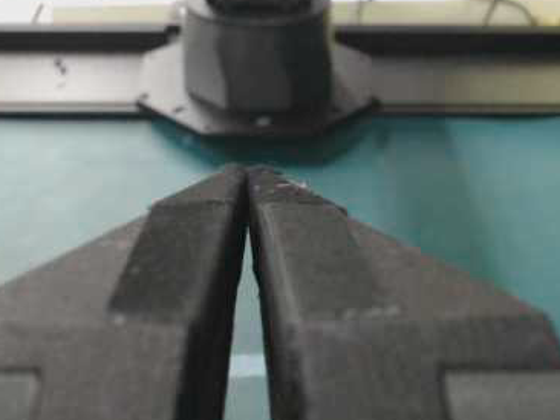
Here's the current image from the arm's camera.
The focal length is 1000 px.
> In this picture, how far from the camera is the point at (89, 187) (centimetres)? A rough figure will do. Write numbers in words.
fifty-five centimetres
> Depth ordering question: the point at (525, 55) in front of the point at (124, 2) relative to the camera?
yes
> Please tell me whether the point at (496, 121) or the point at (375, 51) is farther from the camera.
the point at (375, 51)
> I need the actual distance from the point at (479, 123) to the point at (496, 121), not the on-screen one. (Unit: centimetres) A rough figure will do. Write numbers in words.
one centimetre
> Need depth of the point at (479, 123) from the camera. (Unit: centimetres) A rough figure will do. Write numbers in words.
sixty centimetres
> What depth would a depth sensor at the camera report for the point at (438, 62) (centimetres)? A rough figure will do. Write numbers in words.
sixty-eight centimetres
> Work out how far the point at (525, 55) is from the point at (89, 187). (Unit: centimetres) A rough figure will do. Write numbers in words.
thirty-two centimetres
